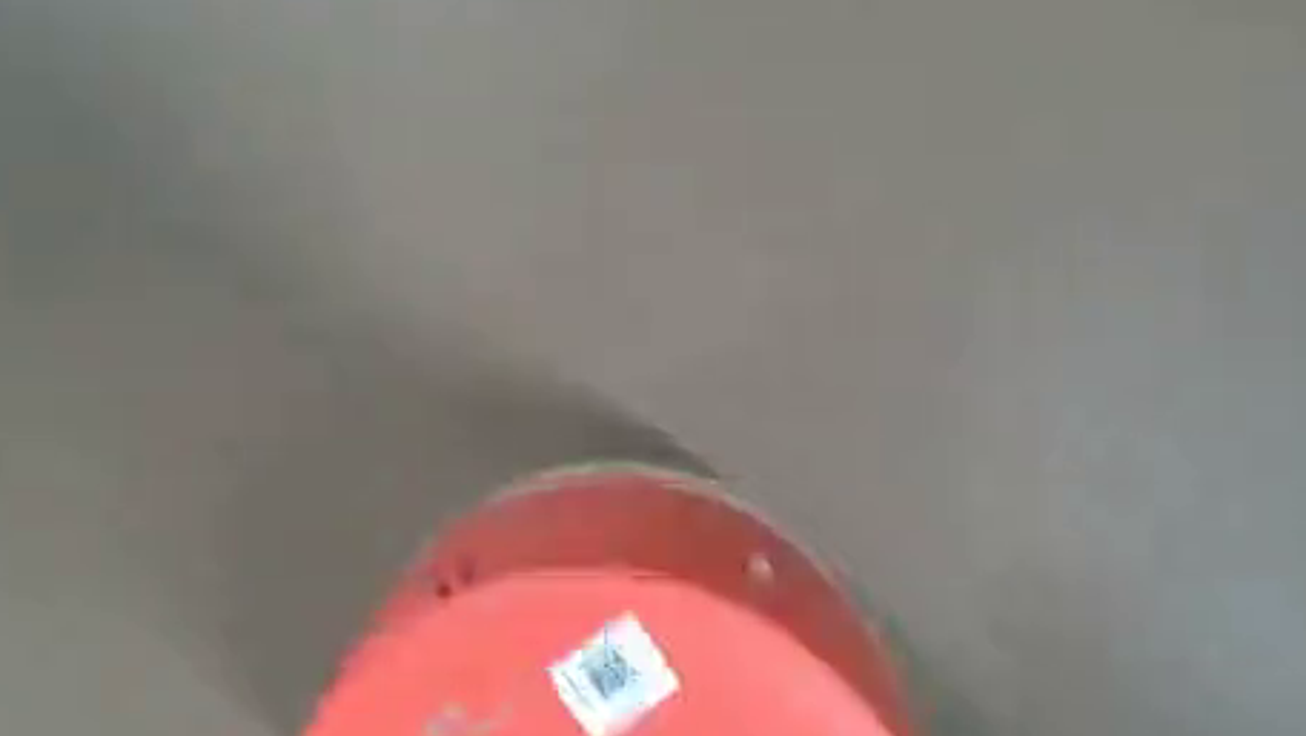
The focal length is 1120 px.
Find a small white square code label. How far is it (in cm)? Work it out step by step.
Location: (614, 680)
Endpoints: (571, 712), (656, 646)
Size in the image = √((656 - 571)² + (712 - 646)²) = 108 px
Real size ≈ 2.7 cm
Distance from the camera = focal length × real size / size in the image = 1120 × 2.7 / 108 = 28.0 cm
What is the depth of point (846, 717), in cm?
27.0
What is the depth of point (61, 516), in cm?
45.8
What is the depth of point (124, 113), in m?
0.432
